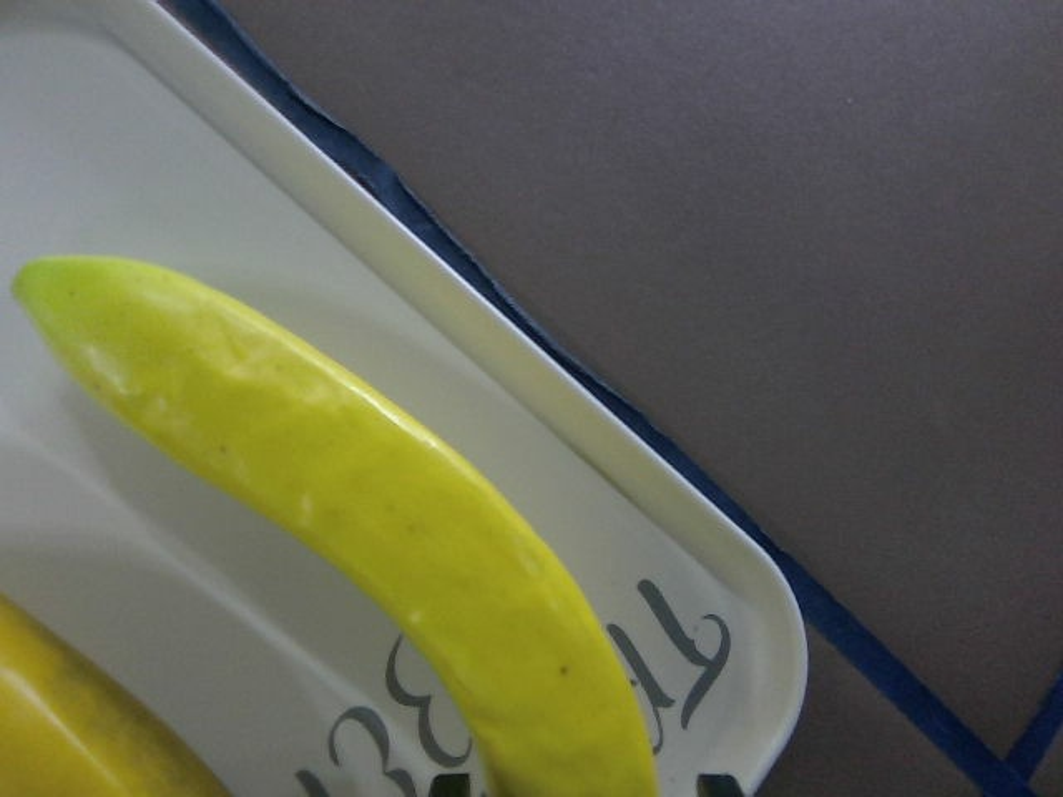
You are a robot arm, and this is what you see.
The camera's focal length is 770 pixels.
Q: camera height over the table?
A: 0.189 m
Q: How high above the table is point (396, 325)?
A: 0.000 m
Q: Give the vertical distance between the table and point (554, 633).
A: 0.038 m
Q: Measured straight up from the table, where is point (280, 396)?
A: 0.036 m
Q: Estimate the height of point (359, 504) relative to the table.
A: 0.037 m
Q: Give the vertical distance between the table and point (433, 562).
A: 0.037 m
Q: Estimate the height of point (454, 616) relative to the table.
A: 0.036 m
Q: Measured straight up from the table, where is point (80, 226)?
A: 0.000 m
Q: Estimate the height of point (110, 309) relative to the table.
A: 0.030 m
